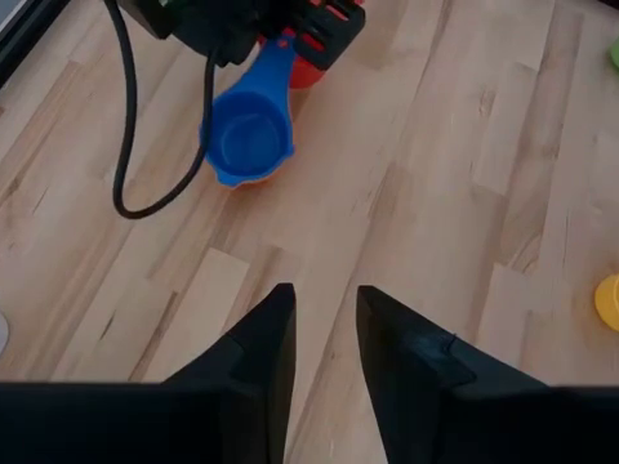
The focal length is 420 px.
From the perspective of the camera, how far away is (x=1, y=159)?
376mm

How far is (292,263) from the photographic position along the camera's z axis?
1.315 ft

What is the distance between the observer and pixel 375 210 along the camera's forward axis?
43.4cm

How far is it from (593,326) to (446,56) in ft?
1.140

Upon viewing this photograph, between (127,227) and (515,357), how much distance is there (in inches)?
15.57

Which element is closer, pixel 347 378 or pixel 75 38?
pixel 347 378

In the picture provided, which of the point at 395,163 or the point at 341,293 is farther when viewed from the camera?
the point at 395,163

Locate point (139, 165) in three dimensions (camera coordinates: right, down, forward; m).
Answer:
(-0.165, -0.064, 0.400)

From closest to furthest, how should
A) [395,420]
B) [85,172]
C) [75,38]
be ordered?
[395,420], [85,172], [75,38]

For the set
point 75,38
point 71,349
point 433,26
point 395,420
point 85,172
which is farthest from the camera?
point 433,26

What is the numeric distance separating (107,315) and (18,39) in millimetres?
286

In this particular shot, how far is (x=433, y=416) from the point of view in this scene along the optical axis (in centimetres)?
6.5

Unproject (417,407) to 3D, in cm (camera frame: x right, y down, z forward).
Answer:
(1.8, 3.0, 7.1)

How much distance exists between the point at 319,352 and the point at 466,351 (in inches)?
12.66

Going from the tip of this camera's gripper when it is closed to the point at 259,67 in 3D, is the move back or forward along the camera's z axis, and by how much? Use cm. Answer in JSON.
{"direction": "forward", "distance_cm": 22.8}

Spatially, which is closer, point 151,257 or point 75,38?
point 151,257

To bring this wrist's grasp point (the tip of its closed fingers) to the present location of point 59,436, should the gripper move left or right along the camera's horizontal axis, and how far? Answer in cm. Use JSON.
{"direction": "left", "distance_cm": 2.8}

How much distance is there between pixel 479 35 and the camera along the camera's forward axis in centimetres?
53.4

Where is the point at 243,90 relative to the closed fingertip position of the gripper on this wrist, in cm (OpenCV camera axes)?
(-5.8, -13.0, 21.4)

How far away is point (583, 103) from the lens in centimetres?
53.4

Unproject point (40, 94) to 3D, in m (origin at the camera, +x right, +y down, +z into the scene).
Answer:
(-0.265, -0.135, 0.401)

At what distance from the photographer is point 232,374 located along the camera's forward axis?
0.060m

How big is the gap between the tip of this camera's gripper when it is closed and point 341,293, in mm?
295

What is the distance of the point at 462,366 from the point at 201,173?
37.6 centimetres

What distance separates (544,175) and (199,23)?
0.409 m

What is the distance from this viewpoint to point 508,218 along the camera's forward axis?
1.517ft

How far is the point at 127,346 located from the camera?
13.83 inches
